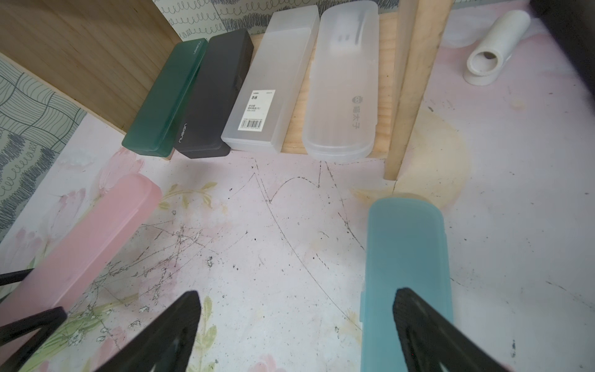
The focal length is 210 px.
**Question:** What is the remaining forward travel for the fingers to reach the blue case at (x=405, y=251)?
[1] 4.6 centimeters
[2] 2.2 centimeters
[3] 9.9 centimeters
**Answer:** 3

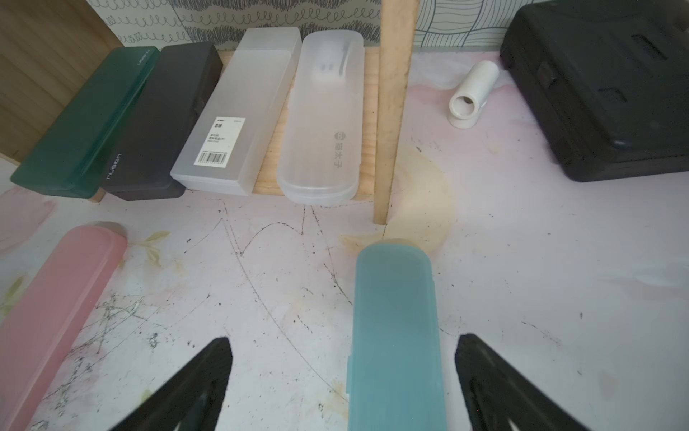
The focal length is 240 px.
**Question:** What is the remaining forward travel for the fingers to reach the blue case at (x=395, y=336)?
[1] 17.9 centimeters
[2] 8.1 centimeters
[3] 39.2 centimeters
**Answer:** 2

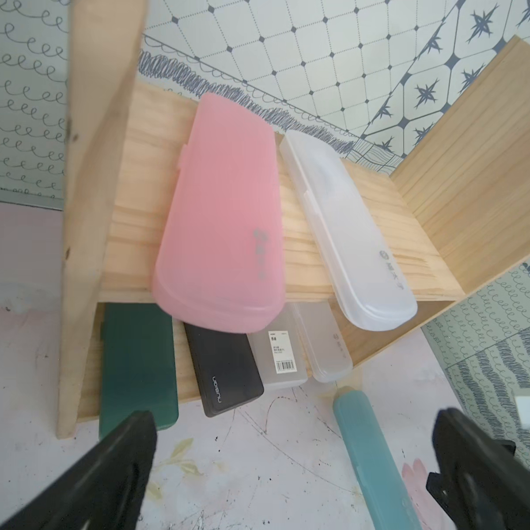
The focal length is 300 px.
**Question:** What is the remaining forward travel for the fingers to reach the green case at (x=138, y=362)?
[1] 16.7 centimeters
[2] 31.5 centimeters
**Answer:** 1

